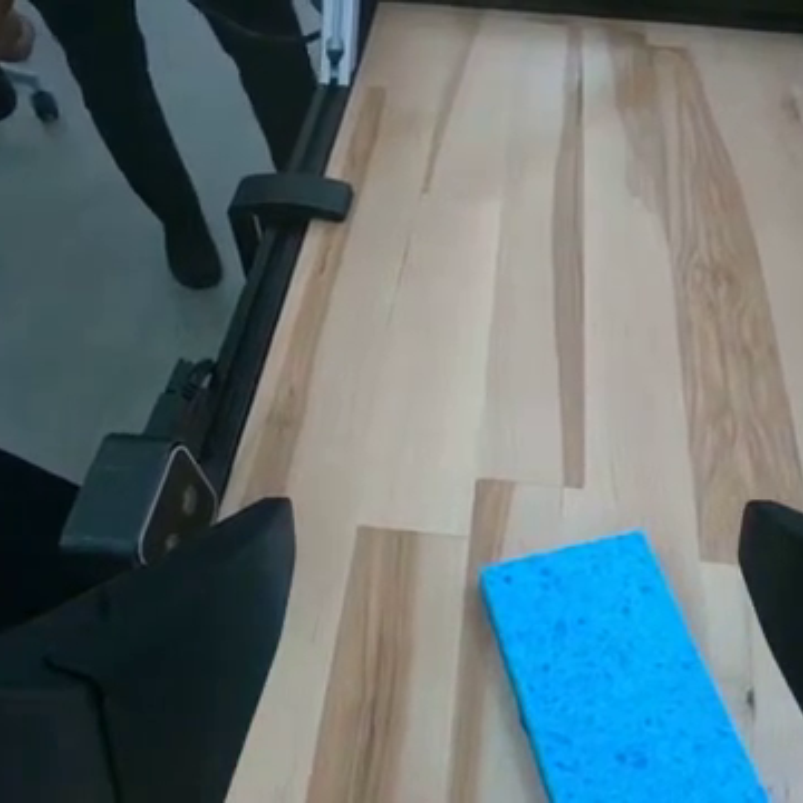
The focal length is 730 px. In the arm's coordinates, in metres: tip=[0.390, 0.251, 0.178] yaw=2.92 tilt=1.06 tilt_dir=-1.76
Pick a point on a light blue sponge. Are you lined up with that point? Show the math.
Light blue sponge: at (616, 668)
Going straight down, the gripper lands at: (511, 785)
Offset right in the picture ≈ 0.037 m
Offset up in the picture ≈ 0.033 m
Picture right, in the arm's axes = (cos(yaw), sin(yaw)) = (cos(2.92), sin(2.92)) = (-0.976, 0.220)
Picture up, in the arm's axes = (-sin(yaw), cos(yaw)) = (-0.220, -0.976)
Move = offset right * picture right + offset up * picture up = 0.037 * (-0.976, 0.220) + 0.033 * (-0.220, -0.976) = (-0.043, -0.024) m
New position = tip + move = (0.390, 0.251) + (-0.043, -0.024) = (0.347, 0.227) m
Length of the move = sqrt((-0.043)^2 + (-0.024)^2) = 0.049 m
Lined up (within 0.02 m)? 0.049 >= 0.02, so no
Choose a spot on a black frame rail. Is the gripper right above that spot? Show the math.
Black frame rail: at (219, 366)
Going straight down, the gripper lands at: (511, 785)
Offset right in the picture ≈ -0.125 m
Offset up in the picture ≈ 0.169 m
Picture right, in the arm's axes = (cos(yaw), sin(yaw)) = (cos(2.92), sin(2.92)) = (-0.976, 0.220)
Picture up, in the arm's axes = (-sin(yaw), cos(yaw)) = (-0.220, -0.976)
Move = offset right * picture right + offset up * picture up = -0.125 * (-0.976, 0.220) + 0.169 * (-0.220, -0.976) = (0.085, -0.192) m
New position = tip + move = (0.390, 0.251) + (0.085, -0.192) = (0.475, 0.059) m
Length of the move = sqrt(0.085^2 + (-0.192)^2) = 0.210 m
Lined up (within 0.02 m)? 0.210 >= 0.02, so no
